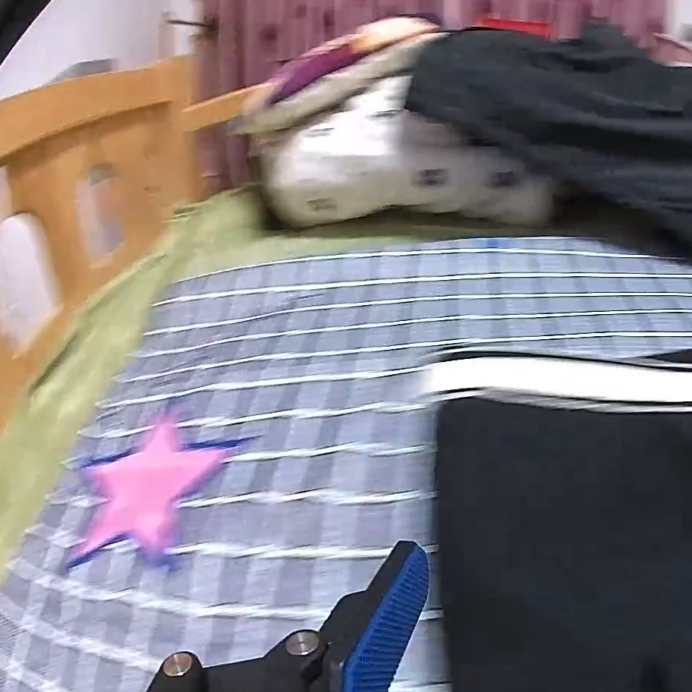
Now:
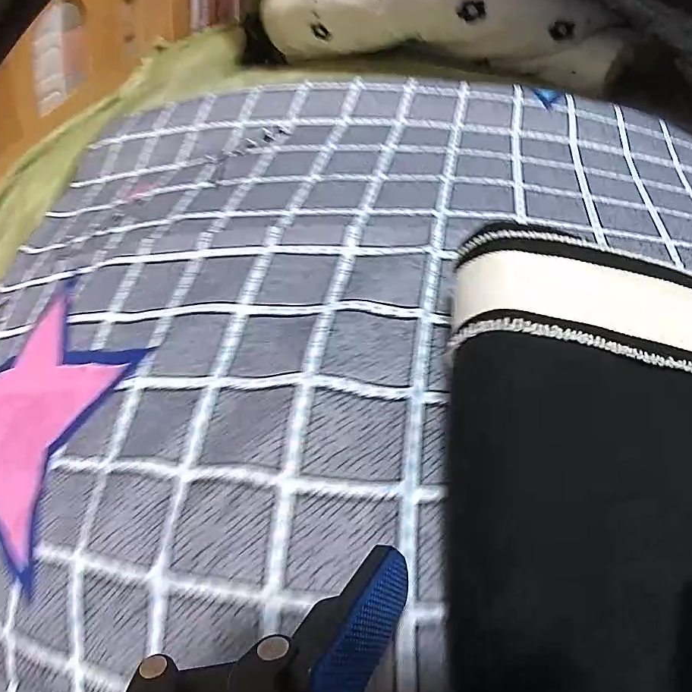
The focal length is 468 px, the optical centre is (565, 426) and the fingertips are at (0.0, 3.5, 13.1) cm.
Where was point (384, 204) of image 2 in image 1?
[381, 343]
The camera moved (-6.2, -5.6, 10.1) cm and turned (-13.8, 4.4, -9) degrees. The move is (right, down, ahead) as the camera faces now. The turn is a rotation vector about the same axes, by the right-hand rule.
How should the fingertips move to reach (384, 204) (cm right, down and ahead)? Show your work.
In image 1: (381, 343)
Lens distortion: too large to triangulate
Estimated depth ≈ 21.8 cm
Right of the camera ≈ -9.8 cm
Down from the camera ≈ -12.0 cm
From the fingertips = (right, down, depth) - fingertips = (-9.8, -12.0, 21.8) - (0.0, 3.5, 13.1) = (-9.8, -15.5, 8.7) cm
Would the fingertips close on that exact spot? no
